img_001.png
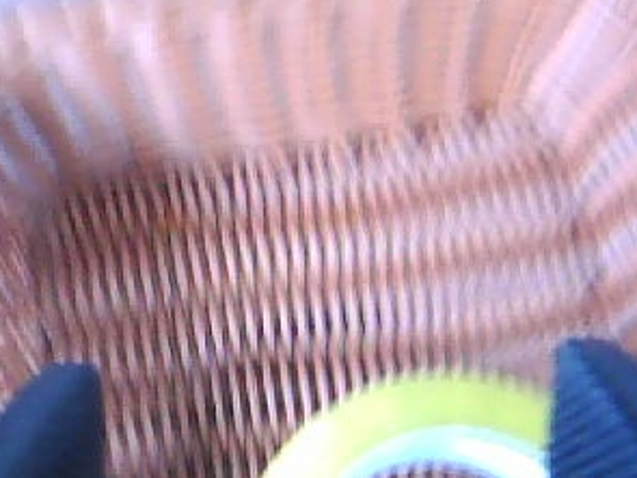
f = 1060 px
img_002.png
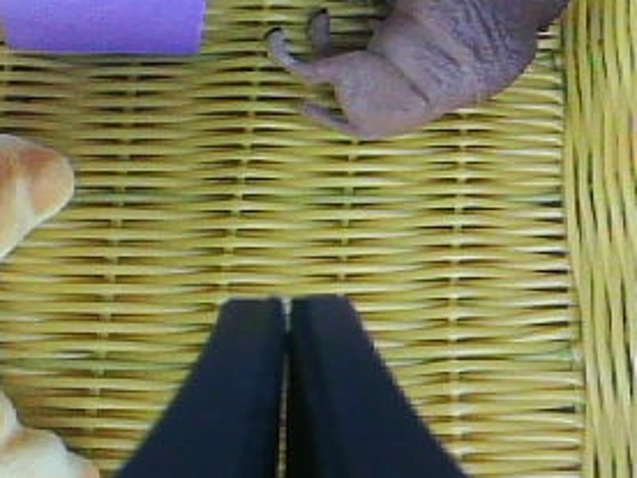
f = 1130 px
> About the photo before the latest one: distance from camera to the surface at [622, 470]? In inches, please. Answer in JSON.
{"result_in": 3.1}
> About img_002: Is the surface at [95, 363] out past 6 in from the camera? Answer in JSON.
{"result": true}
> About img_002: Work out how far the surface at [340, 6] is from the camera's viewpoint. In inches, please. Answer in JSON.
{"result_in": 14.4}
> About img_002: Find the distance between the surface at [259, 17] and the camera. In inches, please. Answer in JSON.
{"result_in": 14.2}
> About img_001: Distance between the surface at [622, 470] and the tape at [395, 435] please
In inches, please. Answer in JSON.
{"result_in": 7.9}
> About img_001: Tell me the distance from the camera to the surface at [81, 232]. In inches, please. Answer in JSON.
{"result_in": 13.3}
